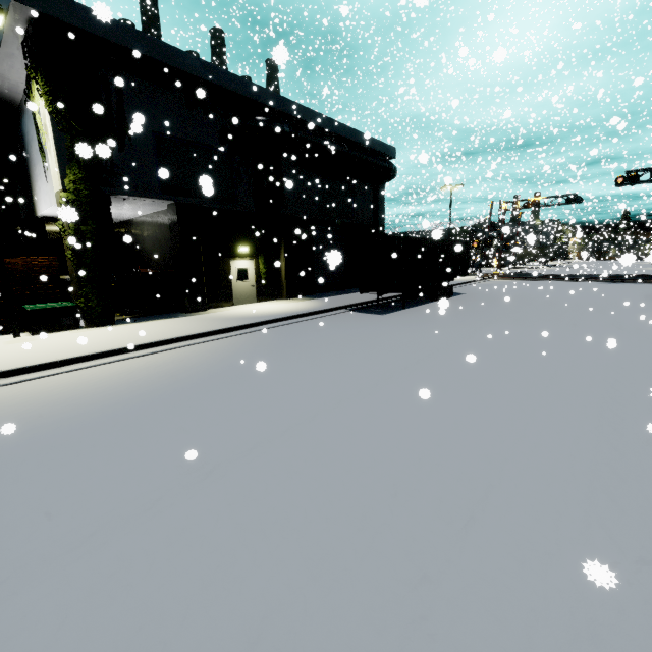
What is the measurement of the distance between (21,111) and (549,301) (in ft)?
94.0

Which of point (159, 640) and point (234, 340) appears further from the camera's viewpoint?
point (234, 340)

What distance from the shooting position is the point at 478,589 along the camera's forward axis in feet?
8.57

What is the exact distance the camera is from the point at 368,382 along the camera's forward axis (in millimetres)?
7020

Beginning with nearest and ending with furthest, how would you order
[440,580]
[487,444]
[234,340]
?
1. [440,580]
2. [487,444]
3. [234,340]

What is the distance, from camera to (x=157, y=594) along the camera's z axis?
2.63 meters

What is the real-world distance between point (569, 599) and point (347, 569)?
1723 mm

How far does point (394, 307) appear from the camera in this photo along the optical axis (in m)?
17.5

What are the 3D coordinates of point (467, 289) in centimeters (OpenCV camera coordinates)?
(1102, -282, 2545)

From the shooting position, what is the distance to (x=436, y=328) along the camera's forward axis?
477 inches

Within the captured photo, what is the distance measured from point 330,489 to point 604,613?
2434 mm

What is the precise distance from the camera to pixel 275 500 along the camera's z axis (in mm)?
3621

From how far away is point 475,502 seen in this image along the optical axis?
3.53 meters

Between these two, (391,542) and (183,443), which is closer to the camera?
(391,542)

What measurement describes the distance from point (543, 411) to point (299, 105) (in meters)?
18.8

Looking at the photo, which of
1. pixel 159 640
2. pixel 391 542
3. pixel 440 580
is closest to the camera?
pixel 159 640

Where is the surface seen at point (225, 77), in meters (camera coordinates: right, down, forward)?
(-4.45, -11.01, 14.47)

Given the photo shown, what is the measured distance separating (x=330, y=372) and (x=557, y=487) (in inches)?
188

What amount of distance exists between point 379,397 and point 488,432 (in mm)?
1955

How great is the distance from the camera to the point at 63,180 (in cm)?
1127

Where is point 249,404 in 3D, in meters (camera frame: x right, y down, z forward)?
(-1.43, 1.47, 6.06)

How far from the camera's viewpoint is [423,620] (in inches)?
94.5

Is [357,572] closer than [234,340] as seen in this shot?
Yes
